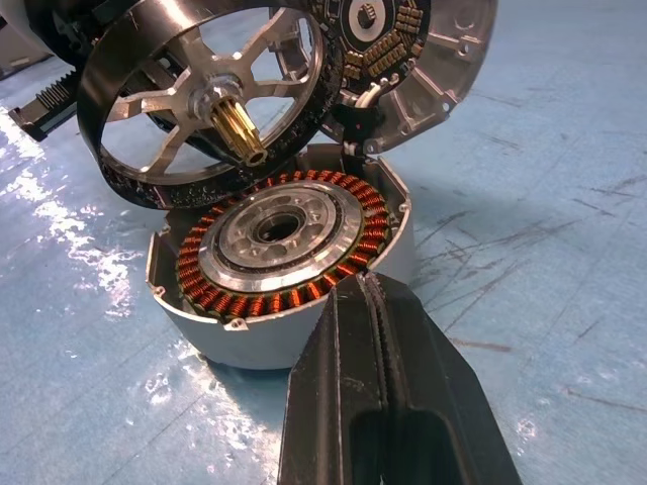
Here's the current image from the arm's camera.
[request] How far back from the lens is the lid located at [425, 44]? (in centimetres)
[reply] 12.7 cm.
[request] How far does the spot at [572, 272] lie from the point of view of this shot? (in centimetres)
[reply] 13.6 cm.
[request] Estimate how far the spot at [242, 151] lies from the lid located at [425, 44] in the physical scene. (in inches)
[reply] 2.7 in.
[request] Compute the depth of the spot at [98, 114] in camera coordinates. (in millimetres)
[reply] 111 mm.
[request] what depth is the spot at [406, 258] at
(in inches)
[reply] 5.1 in.
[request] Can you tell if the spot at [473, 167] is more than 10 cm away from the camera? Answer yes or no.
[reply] Yes.
